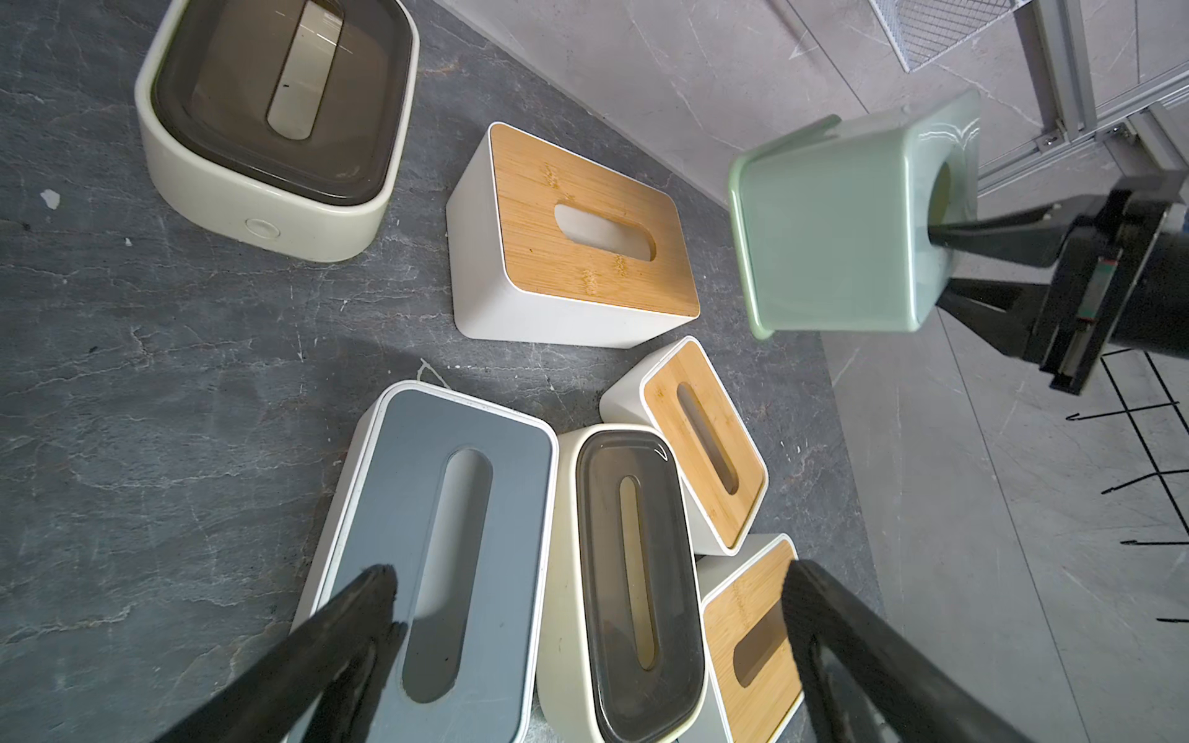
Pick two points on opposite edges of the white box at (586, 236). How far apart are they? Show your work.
Real span ~ 21.9 cm
Endpoints: (447, 227), (684, 243)
Span in pixels = sqrt((684 - 447)**2 + (243 - 227)**2) = 238 px
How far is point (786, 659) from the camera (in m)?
0.387
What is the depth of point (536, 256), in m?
0.297
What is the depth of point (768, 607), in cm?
39.4
